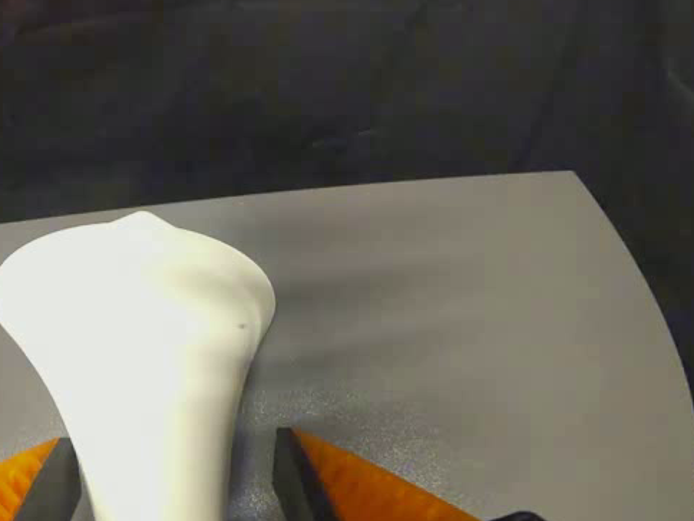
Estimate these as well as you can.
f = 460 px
I want to know how far the spot at (471,108) is from the camera. Report lengths in cm. Round it.
93 centimetres
Tell me the distance from the viewpoint to the spot at (469,15). Report lengths in cm. Round it.
75 centimetres
Work out how far the spot at (552,161) is from the camera's viewpoint. Report lengths in cm. Round it.
109 centimetres
How far does the spot at (25,78) lie from the point of view of this shot? Report lengths in cm. Round it.
54 centimetres
What margin of depth does the spot at (372,155) have over the spot at (40,119)? Report lengths in cm. Round it.
33 centimetres
camera to the spot at (324,359) distance pls
Report lengths in cm. Round it.
20 centimetres
how far is it the spot at (40,119) to the spot at (552,161)
Report lengths in cm. Round it.
116 centimetres
